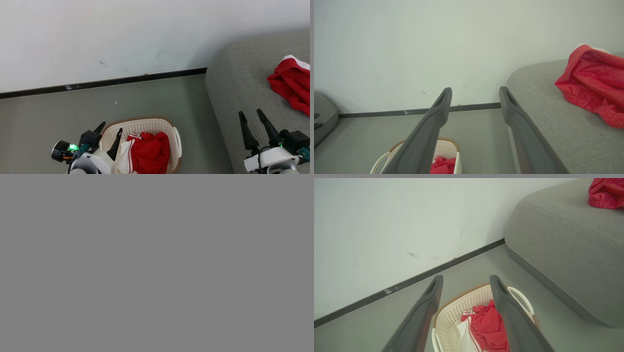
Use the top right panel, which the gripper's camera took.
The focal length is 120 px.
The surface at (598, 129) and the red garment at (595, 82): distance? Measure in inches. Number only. 3.1
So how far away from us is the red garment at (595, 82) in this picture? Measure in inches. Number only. 7.5
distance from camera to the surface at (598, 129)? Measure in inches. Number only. 7.2
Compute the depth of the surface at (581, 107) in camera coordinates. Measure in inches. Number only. 8.9
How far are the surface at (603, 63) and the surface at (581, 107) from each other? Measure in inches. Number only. 3.4
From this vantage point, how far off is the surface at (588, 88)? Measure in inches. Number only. 8.0
